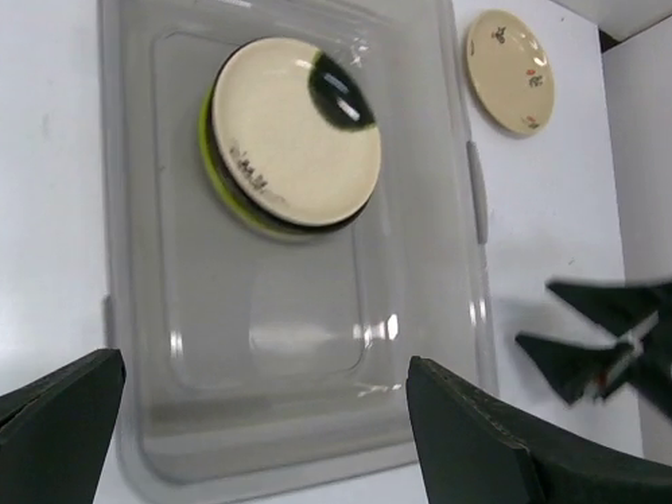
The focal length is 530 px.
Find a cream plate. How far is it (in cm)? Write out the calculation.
Position in the image: (505, 58)
Opposite edges: (482, 15), (539, 129)
Size in pixels = sqrt((539 - 482)^2 + (129 - 15)^2) = 127 px
Real size ≈ 15.2 cm
Distance from the camera = focal length * real size / size in pixels = 530 * 15.2 / 127 = 63.4 cm
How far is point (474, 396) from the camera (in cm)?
10.9
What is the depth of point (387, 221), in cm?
51.6
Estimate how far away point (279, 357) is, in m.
0.439
